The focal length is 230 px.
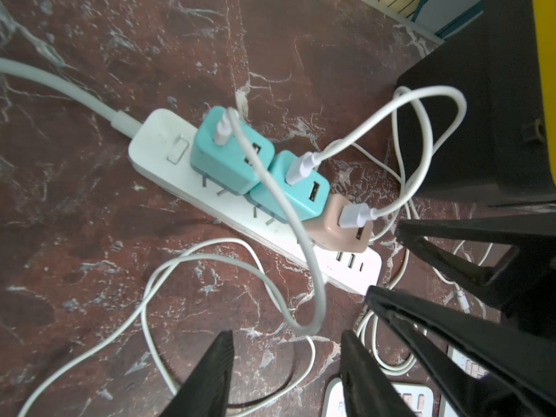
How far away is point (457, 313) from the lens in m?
0.099

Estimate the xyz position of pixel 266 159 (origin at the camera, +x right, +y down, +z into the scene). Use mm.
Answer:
(-6, -25, 130)

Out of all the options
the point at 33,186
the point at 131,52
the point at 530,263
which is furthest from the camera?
the point at 131,52

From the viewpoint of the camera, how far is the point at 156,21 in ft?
0.598

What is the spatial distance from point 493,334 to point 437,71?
243 mm

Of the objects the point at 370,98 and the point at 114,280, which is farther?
the point at 370,98

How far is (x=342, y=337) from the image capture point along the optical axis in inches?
3.49

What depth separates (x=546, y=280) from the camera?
0.122 metres

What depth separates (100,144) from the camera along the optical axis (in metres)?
0.161

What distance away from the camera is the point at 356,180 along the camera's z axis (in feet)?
0.827

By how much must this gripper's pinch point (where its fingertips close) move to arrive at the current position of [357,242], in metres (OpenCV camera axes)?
(0.051, -0.029, 0.060)

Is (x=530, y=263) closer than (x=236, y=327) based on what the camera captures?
Yes

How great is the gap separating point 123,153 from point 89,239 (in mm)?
58

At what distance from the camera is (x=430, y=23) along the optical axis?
355mm

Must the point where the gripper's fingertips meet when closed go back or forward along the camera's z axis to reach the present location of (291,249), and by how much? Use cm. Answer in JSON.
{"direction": "forward", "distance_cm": 8.9}

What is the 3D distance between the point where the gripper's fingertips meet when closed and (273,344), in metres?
0.118

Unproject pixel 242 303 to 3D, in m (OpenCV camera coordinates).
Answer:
(-0.029, 0.072, 0.190)

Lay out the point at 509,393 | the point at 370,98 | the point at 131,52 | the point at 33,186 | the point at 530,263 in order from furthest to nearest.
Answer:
the point at 370,98
the point at 131,52
the point at 33,186
the point at 530,263
the point at 509,393

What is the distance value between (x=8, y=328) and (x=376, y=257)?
26.0cm

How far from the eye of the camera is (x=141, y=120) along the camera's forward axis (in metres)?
0.172

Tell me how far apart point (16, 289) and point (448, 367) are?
0.784 feet

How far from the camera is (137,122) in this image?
0.516 feet

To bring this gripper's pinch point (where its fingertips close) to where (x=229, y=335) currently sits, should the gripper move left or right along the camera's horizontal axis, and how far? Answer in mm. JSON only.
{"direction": "left", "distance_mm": 22}

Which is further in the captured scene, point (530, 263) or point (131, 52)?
point (131, 52)

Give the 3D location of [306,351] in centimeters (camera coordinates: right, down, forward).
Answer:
(2.6, 12.1, 21.0)

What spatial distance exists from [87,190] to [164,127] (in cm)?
6.4

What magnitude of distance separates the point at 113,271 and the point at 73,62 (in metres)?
0.133
